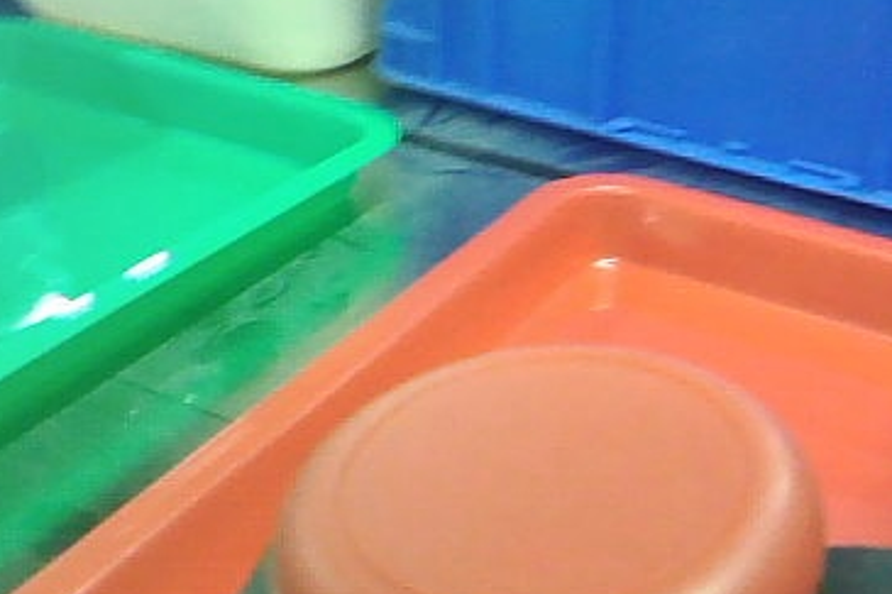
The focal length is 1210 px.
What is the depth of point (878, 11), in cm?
50.2
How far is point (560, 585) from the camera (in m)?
0.078
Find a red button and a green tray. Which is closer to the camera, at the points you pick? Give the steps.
Red button: at (546, 546), depth ≈ 8.1 cm
Green tray: at (47, 191), depth ≈ 50.9 cm
Depths: 8.1 < 50.9
Closer: red button
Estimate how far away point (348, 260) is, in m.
0.480
